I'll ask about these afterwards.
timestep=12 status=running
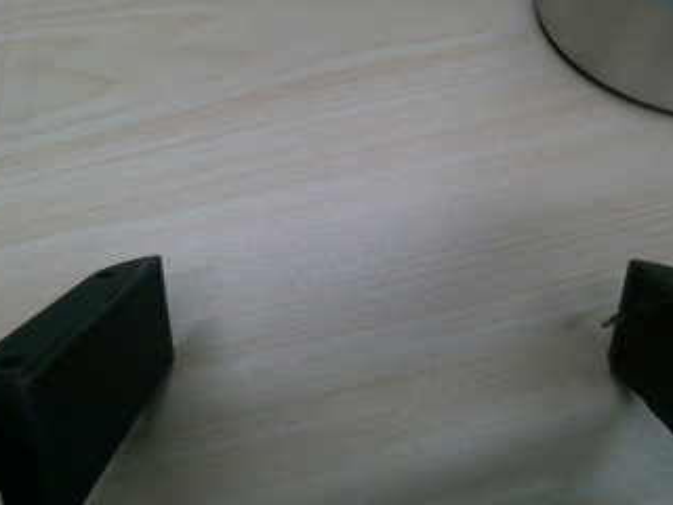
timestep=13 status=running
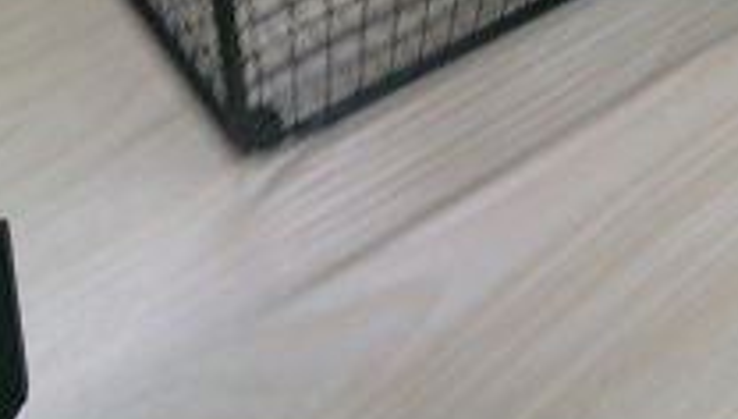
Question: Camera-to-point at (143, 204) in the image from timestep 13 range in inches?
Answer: Depth: 11.2 inches.

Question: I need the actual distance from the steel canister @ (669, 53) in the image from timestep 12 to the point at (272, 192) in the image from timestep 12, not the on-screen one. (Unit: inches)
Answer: ~4.7 inches

